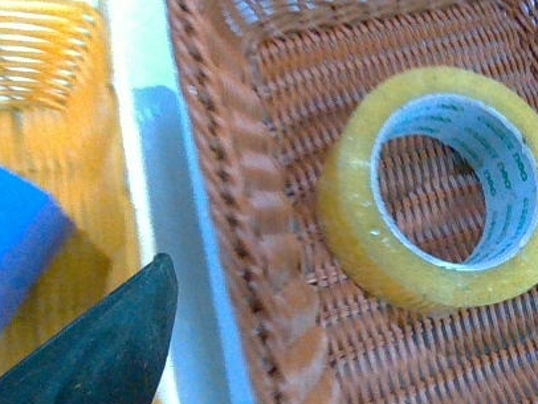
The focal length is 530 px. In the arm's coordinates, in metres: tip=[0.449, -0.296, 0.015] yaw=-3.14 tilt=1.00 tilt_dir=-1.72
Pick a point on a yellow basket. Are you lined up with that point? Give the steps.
Yellow basket: at (11, 60)
Where the gripper would land if lowered straight down: (285, 347)
Offset right in the picture ≈ -0.132 m
Offset up in the picture ≈ 0.125 m
Picture right, in the arm's axes = (cos(yaw), sin(yaw)) = (cos(-3.14), sin(-3.14)) = (-1.000, -0.002)
Picture up, in the arm's axes = (-sin(yaw), cos(yaw)) = (0.002, -1.000)
Move = offset right · picture right + offset up · picture up = -0.132 · (-1.000, -0.002) + 0.125 · (0.002, -1.000) = (0.132, -0.125) m
Target = tip + move = (0.449, -0.296) + (0.132, -0.125) = (0.581, -0.421) m
Distance to move = √(0.132² + (-0.125)²) = 0.182 m
Lined up (within 0.02 m)? 0.182 ≥ 0.02, so no
